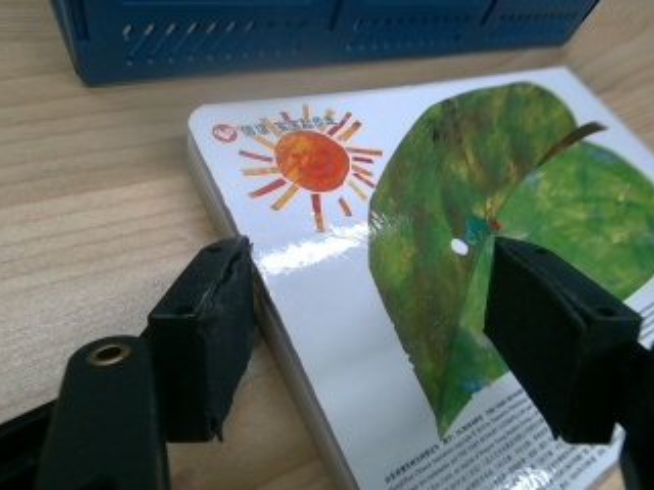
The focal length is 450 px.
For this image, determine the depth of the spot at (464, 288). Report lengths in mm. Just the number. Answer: 106
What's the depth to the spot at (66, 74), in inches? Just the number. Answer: 5.4
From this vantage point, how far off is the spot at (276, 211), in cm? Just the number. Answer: 11.1
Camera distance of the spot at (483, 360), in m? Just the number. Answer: 0.097
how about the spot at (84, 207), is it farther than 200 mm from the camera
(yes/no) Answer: No.
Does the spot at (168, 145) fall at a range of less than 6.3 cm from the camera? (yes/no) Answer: No.
